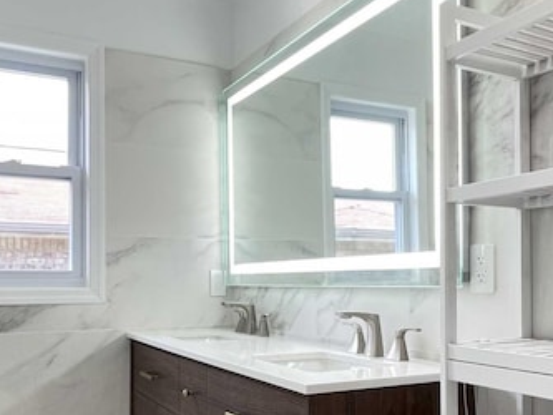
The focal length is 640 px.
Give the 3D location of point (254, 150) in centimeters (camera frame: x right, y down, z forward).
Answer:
(-9, -23, 273)

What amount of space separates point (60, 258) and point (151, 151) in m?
0.60

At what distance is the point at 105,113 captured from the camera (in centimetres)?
277

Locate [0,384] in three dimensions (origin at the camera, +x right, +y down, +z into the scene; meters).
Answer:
(-1.07, 0.69, 2.48)

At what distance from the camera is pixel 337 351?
2048mm

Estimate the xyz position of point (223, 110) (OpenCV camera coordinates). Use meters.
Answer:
(-0.24, -0.44, 3.02)

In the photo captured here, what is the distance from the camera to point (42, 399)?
8.31ft

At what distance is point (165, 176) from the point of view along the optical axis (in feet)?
9.41

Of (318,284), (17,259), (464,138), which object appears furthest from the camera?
(17,259)

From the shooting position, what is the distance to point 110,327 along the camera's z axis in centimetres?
268

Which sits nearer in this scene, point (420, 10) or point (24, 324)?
point (420, 10)

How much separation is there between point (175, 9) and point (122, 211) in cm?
94

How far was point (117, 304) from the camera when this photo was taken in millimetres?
2701

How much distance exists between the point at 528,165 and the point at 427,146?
0.35 m

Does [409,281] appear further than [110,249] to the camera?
No

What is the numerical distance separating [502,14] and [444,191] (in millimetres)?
557

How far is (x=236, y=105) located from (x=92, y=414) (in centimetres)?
146

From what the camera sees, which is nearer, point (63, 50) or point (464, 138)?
point (464, 138)

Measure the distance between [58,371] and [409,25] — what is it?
186 cm

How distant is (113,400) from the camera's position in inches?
104

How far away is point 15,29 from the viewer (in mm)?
2661

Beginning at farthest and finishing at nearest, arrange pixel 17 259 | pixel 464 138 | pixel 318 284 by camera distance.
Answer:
1. pixel 17 259
2. pixel 318 284
3. pixel 464 138

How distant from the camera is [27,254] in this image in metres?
2.68
